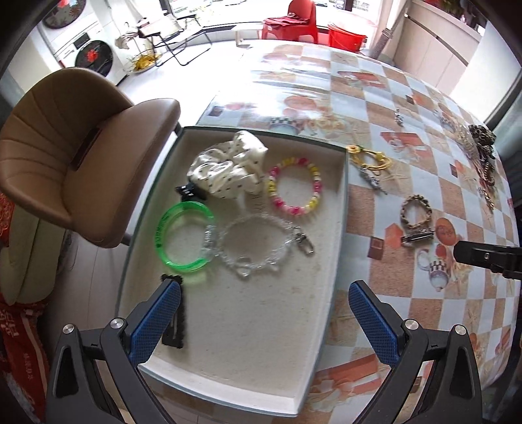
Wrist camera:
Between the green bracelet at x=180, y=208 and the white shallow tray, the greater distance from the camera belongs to the green bracelet.
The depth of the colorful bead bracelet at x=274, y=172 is 22.8 cm.
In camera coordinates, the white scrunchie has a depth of 19.7 cm.
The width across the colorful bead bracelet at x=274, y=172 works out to 6.1 cm.
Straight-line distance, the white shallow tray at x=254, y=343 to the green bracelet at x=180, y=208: 17.2 cm.
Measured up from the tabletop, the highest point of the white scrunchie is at 5.3 cm.
